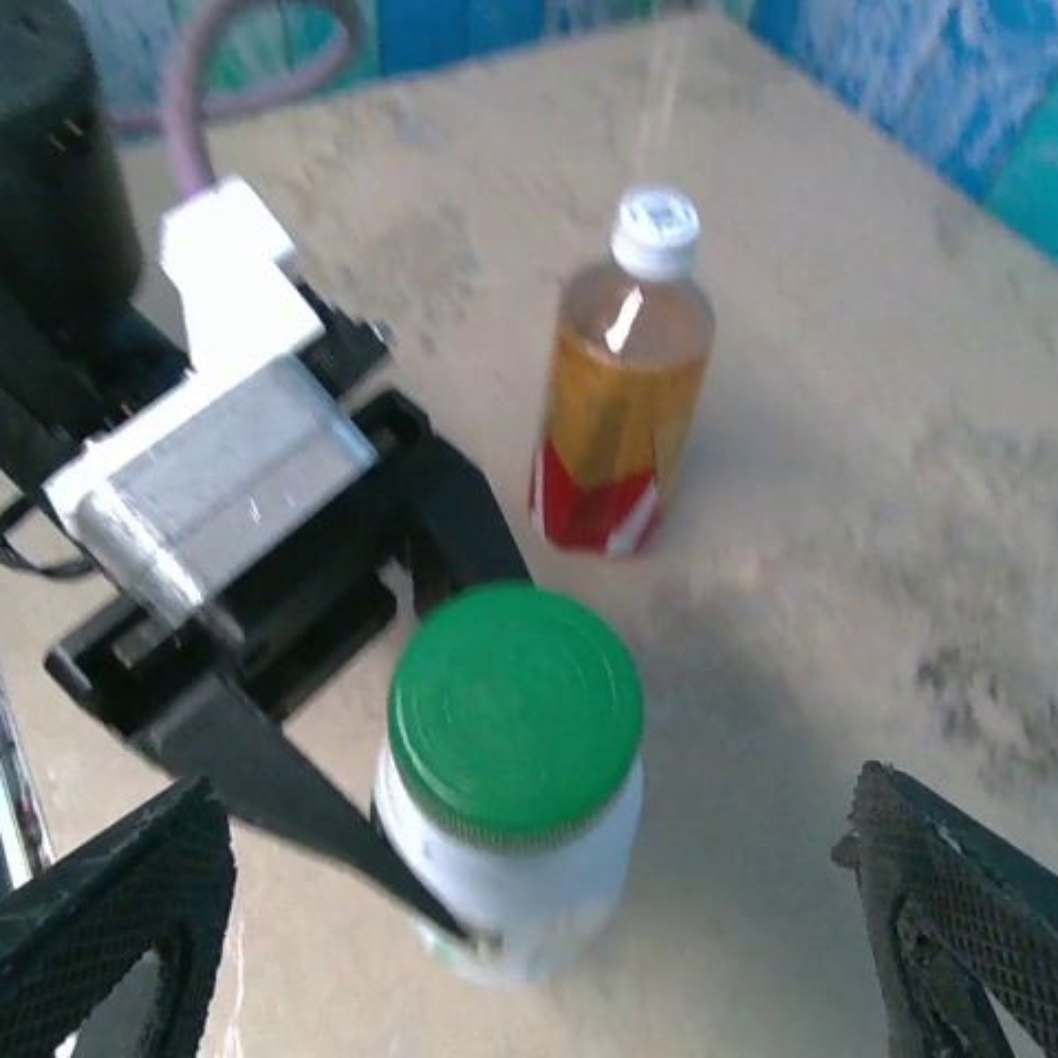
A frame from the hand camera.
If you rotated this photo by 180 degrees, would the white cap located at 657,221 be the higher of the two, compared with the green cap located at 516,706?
no
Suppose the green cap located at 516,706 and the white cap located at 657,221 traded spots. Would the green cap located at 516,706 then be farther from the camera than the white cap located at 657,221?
yes
